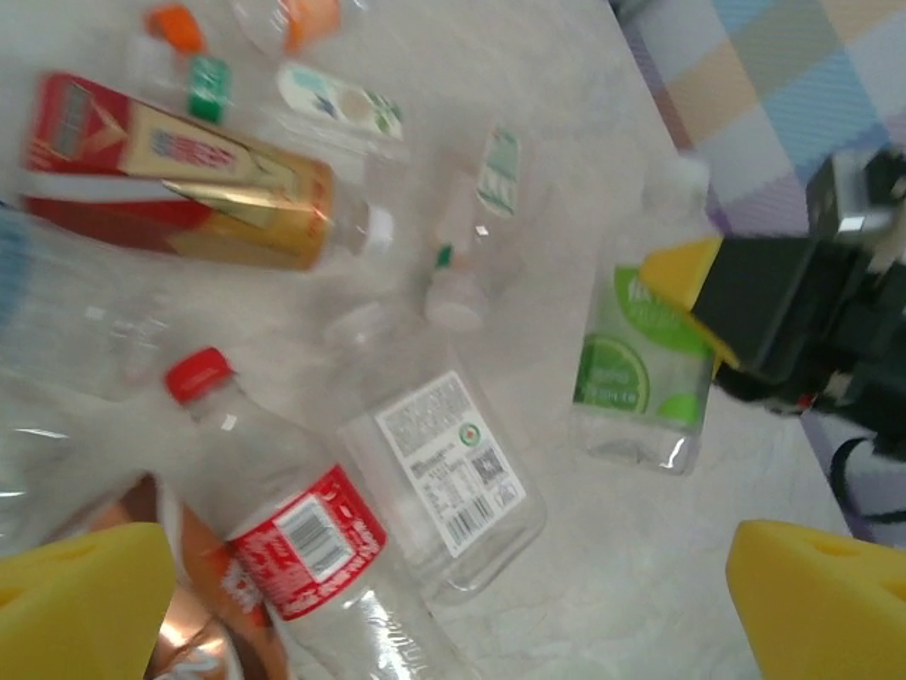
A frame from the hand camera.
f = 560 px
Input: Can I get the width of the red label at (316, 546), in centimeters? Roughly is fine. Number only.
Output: 6
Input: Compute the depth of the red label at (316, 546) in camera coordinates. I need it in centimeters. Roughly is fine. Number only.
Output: 24
